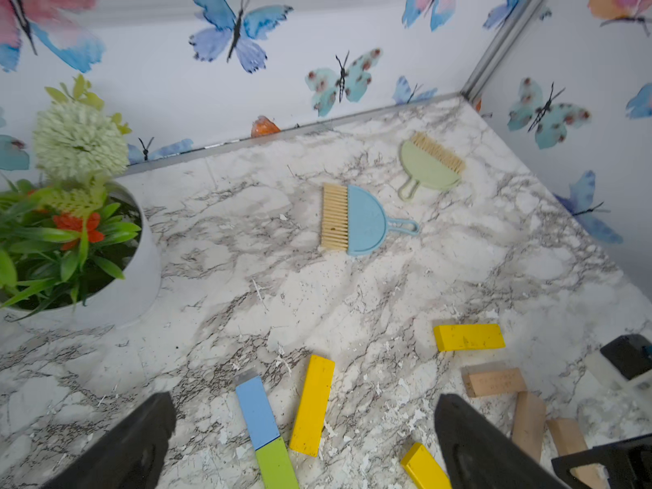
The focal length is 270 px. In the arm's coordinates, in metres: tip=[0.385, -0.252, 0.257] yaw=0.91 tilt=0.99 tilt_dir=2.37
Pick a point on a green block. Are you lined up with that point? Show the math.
Green block: pixel (278, 472)
Spot straight below the gripper: (267, 412)
Gap right in the picture: about 0.014 m
Gap up in the picture: about -0.049 m
Picture right, in the arm's axes = (cos(yaw), sin(yaw)) = (cos(0.91), sin(0.91)) = (0.614, 0.790)
Picture up, in the arm's axes = (-sin(yaw), cos(yaw)) = (-0.790, 0.614)
Move = gap right * picture right + gap up * picture up = 0.014 * (0.614, 0.790) + (-0.049) * (-0.790, 0.614) = (0.047, -0.019) m
Goal = tip + move = (0.385, -0.252) + (0.047, -0.019) = (0.432, -0.271) m
Length of the move = sqrt(0.047^2 + (-0.019)^2) = 0.051 m
Lined up (within 0.02 m)? 0.051 >= 0.02, so no
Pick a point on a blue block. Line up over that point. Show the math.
Blue block: pixel (256, 408)
Spot straight below the gripper: (267, 412)
Gap right in the picture: about -0.011 m
Gap up in the picture: about 0.003 m
Picture right, in the arm's axes = (cos(yaw), sin(yaw)) = (cos(0.91), sin(0.91)) = (0.614, 0.790)
Picture up, in the arm's axes = (-sin(yaw), cos(yaw)) = (-0.790, 0.614)
Move = gap right * picture right + gap up * picture up = -0.011 * (0.614, 0.790) + 0.003 * (-0.790, 0.614) = (-0.009, -0.007) m
Goal = tip + move = (0.385, -0.252) + (-0.009, -0.007) = (0.376, -0.259) m
Length of the move = sqrt((-0.009)^2 + (-0.007)^2) = 0.011 m
Lined up to begin with (within 0.02 m)? 0.011 < 0.02, so yes
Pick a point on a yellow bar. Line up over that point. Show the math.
Yellow bar: pixel (307, 428)
Spot straight below the gripper: (267, 412)
Gap right in the picture: about 0.043 m
Gap up in the picture: about -0.015 m
Picture right, in the arm's axes = (cos(yaw), sin(yaw)) = (cos(0.91), sin(0.91)) = (0.614, 0.790)
Picture up, in the arm's axes = (-sin(yaw), cos(yaw)) = (-0.790, 0.614)
Move = gap right * picture right + gap up * picture up = 0.043 * (0.614, 0.790) + (-0.015) * (-0.790, 0.614) = (0.038, 0.025) m
Goal = tip + move = (0.385, -0.252) + (0.038, 0.025) = (0.423, -0.227) m
Length of the move = sqrt(0.038^2 + 0.025^2) = 0.045 m
Lined up to begin with (within 0.02 m)? 0.045 >= 0.02, so no
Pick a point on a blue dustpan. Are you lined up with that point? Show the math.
Blue dustpan: pixel (370, 223)
Spot straight below the gripper: (267, 412)
Gap right in the picture: about 0.146 m
Gap up in the picture: about 0.240 m
Picture right, in the arm's axes = (cos(yaw), sin(yaw)) = (cos(0.91), sin(0.91)) = (0.614, 0.790)
Picture up, in the arm's axes = (-sin(yaw), cos(yaw)) = (-0.790, 0.614)
Move = gap right * picture right + gap up * picture up = 0.146 * (0.614, 0.790) + 0.240 * (-0.790, 0.614) = (-0.100, 0.263) m
Goal = tip + move = (0.385, -0.252) + (-0.100, 0.263) = (0.285, 0.011) m
Length of the move = sqrt((-0.100)^2 + 0.263^2) = 0.281 m
Lined up (within 0.02 m)? 0.281 >= 0.02, so no
